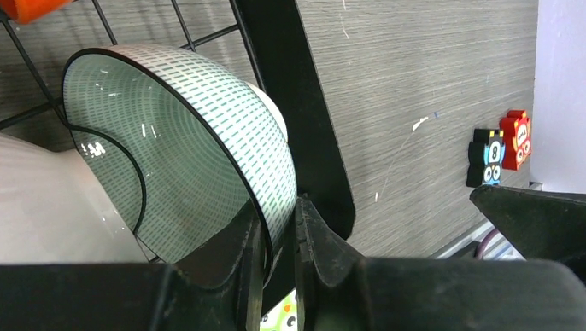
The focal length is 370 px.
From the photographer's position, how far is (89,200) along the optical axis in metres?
0.105

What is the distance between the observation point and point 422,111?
14.40 inches

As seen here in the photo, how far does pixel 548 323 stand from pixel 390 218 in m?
0.336

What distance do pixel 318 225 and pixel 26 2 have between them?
107mm

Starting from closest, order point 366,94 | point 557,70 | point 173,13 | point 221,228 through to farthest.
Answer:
1. point 221,228
2. point 173,13
3. point 366,94
4. point 557,70

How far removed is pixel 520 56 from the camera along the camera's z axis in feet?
1.609

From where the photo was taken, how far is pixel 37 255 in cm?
8.6

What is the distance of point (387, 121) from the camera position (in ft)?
1.095

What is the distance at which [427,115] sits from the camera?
1.222ft

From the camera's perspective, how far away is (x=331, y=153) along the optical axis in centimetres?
20.5

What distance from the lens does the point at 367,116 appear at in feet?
1.038

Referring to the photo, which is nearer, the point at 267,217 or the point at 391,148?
the point at 267,217

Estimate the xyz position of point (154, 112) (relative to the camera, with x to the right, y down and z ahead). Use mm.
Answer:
(-59, -23, 156)

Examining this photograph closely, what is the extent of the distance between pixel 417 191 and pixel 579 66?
332 millimetres

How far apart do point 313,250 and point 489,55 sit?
0.442 metres

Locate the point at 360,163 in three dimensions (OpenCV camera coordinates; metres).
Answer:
(0.058, -0.002, 0.319)

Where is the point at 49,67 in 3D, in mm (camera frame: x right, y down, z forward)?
(-116, -46, 170)

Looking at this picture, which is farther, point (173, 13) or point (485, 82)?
point (485, 82)

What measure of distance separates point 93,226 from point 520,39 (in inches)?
21.66

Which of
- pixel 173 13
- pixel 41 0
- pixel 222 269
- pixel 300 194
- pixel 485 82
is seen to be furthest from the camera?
pixel 485 82

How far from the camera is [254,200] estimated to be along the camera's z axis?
0.112m

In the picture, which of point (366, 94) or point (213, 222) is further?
point (366, 94)

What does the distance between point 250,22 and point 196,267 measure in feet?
0.512
